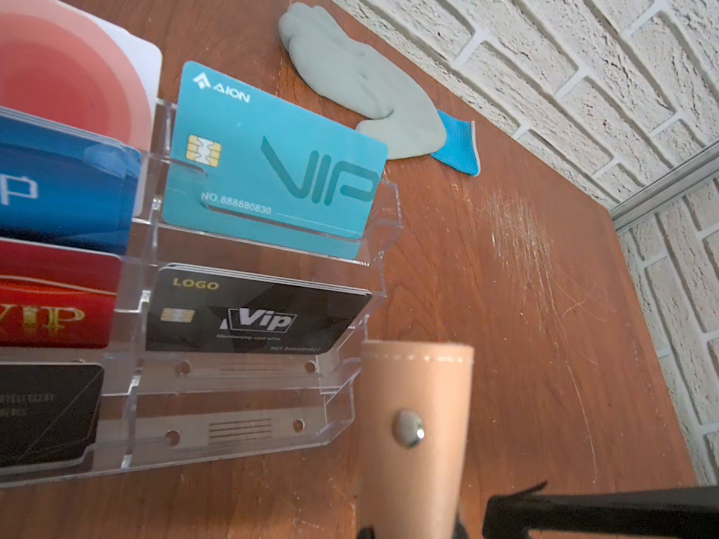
Reading the image line by line, starting at the top like a page of text, which of the blue card at pixel column 273, row 174 or the black VIP credit card at pixel column 225, row 311 comes later?
The black VIP credit card
If this photo were printed across a two-page spread, which page would the black VIP credit card at pixel column 225, row 311 be on, left or right?
Left
